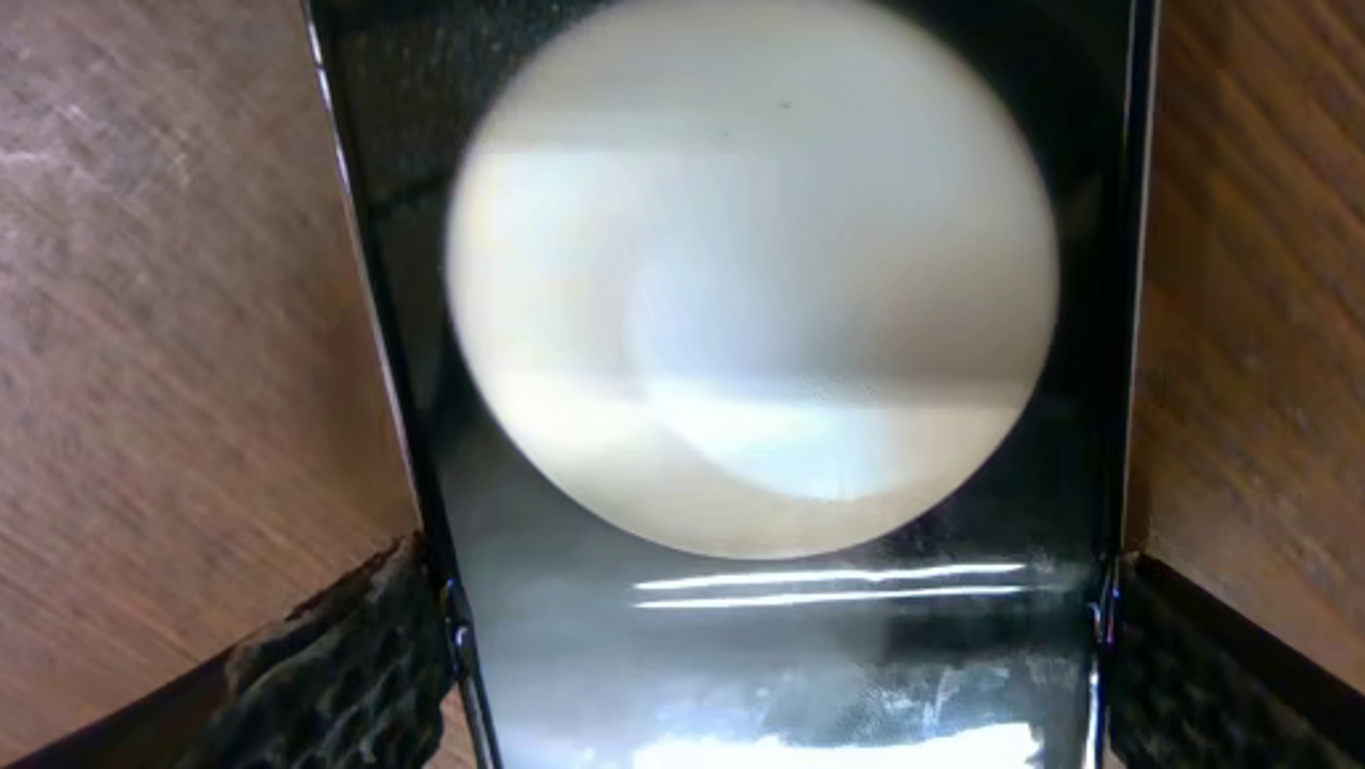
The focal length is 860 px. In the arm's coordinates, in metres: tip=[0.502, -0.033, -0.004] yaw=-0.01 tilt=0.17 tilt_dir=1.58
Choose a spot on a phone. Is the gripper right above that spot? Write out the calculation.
Phone: pixel (902, 648)
Where the gripper would land: (786, 597)
Error right in the image ~ 0.013 m
Error up in the image ~ -0.006 m
Image right, in the arm's axes = (cos(yaw), sin(yaw)) = (cos(-0.01), sin(-0.01)) = (1.000, -0.010)
Image up, in the arm's axes = (-sin(yaw), cos(yaw)) = (0.010, 1.000)
Move = error right * image right + error up * image up = 0.013 * (1.000, -0.010) + (-0.006) * (0.010, 1.000) = (0.013, -0.006) m
New position = tip + move = (0.502, -0.033) + (0.013, -0.006) = (0.515, -0.039) m
Length of the move = sqrt(0.013**2 + (-0.006)**2) = 0.014 m
Lined up (within 0.02 m)? 0.014 < 0.02, so yes
